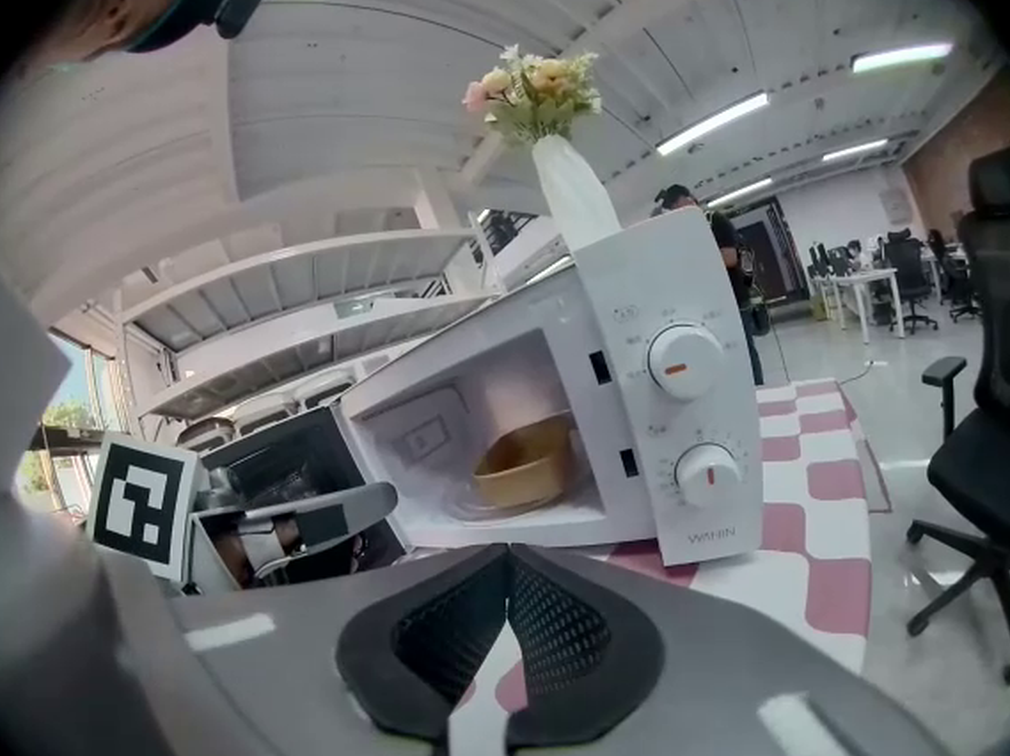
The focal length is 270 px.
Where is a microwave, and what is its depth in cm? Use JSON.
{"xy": [627, 343], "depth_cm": 14.5}
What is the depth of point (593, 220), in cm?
26.1
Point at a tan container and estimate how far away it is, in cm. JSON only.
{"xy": [528, 467], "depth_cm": 27.0}
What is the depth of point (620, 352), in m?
0.149
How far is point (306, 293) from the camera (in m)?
1.289
